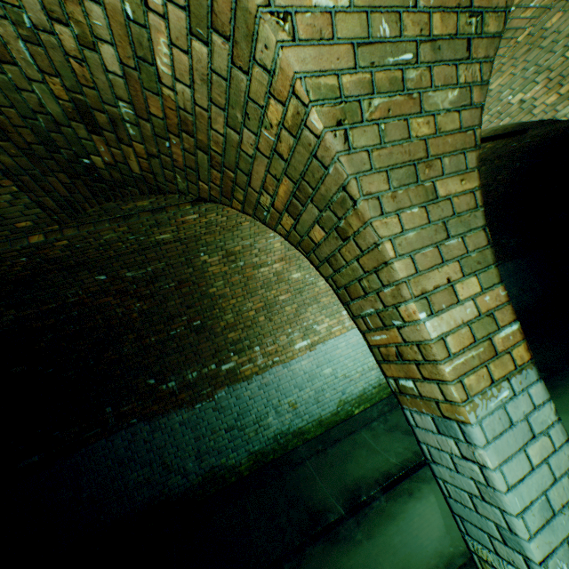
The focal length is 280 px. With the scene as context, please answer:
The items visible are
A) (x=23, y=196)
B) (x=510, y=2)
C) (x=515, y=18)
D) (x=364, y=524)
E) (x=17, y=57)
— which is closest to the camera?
(x=510, y=2)

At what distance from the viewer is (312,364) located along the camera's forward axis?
6156mm

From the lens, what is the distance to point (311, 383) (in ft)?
19.9

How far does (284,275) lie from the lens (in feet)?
19.7

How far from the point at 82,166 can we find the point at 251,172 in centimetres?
156

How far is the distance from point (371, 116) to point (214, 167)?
992mm

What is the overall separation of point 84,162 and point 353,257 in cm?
217

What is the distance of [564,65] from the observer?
3.33 meters

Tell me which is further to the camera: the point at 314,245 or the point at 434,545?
the point at 434,545

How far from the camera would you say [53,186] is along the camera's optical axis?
246 cm

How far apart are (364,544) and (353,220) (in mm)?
4444

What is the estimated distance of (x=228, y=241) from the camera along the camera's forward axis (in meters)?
4.94

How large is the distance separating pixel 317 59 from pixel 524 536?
196 cm

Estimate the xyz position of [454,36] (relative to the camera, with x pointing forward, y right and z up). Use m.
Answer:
(1.22, 0.73, 1.06)

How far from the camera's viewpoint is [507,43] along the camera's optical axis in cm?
304

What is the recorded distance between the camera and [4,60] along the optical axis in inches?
56.7

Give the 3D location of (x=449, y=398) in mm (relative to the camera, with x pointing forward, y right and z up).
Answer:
(1215, 704, -488)

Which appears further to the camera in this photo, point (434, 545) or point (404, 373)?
point (434, 545)

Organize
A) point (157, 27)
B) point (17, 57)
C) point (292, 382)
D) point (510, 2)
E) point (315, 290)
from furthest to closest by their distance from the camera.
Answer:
point (315, 290), point (292, 382), point (17, 57), point (510, 2), point (157, 27)

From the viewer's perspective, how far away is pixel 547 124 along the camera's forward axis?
5930 mm

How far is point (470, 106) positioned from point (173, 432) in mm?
5984

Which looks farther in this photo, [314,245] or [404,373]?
[314,245]

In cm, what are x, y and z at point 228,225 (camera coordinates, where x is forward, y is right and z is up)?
(441, -88, 92)
